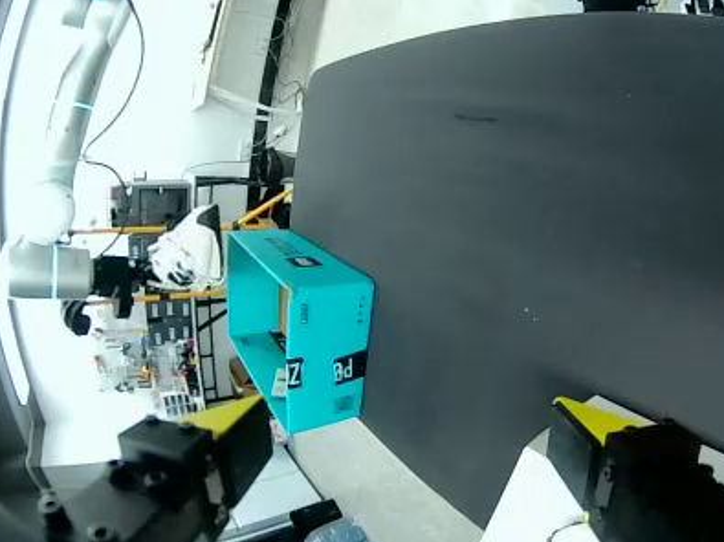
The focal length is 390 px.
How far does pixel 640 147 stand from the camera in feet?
0.92

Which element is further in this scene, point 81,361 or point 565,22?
point 81,361

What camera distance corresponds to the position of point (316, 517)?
2570 millimetres

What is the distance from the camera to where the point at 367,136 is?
65.2 centimetres

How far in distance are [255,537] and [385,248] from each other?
2915mm

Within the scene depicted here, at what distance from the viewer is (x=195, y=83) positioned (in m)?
2.66

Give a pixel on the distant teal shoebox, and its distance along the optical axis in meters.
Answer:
[303, 326], 0.600 meters

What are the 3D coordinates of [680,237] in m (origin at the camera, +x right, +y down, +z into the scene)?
(0.281, -0.030, 0.256)

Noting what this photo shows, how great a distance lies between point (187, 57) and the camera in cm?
260.0

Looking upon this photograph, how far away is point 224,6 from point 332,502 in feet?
12.45

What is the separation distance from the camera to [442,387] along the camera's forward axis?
0.54 metres

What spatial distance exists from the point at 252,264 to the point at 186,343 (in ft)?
7.75

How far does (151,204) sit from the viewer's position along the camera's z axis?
2555 mm

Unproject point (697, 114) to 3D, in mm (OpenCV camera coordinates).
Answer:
(294, -143, 224)

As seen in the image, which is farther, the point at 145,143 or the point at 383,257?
the point at 145,143

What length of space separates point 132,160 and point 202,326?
4.883 feet

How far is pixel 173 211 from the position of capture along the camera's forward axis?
266.3 centimetres

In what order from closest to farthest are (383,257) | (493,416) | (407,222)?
(493,416) < (407,222) < (383,257)
